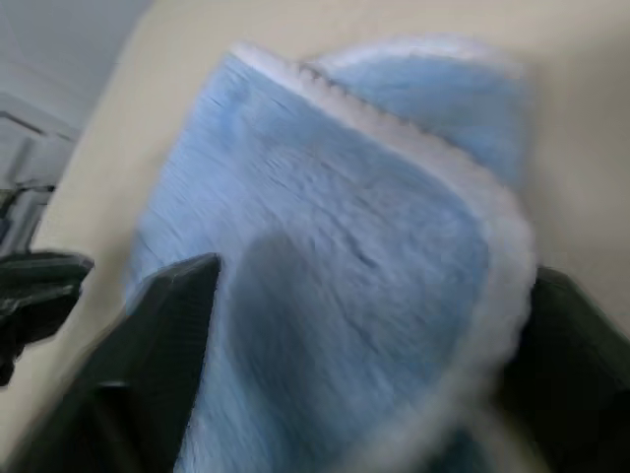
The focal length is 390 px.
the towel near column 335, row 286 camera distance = 9 cm
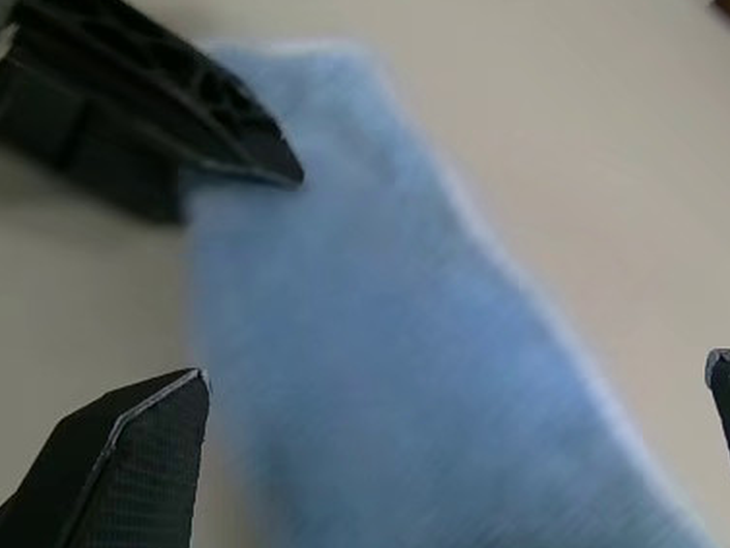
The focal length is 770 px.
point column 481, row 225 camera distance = 26 cm
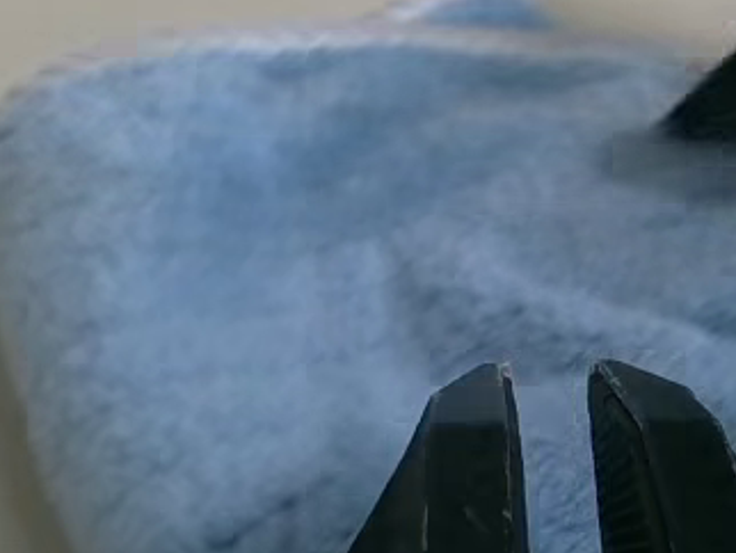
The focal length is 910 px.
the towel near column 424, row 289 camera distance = 16 cm
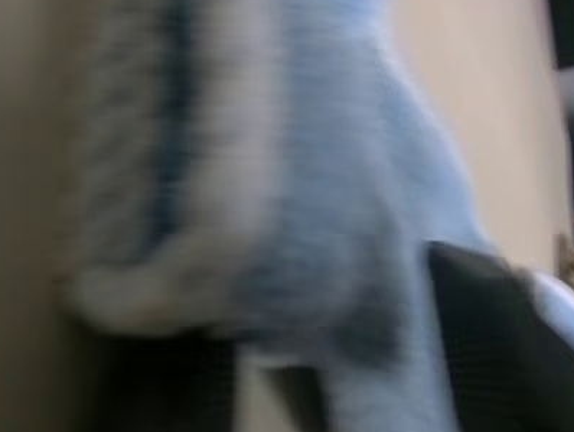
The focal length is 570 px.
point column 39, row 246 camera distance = 7 cm
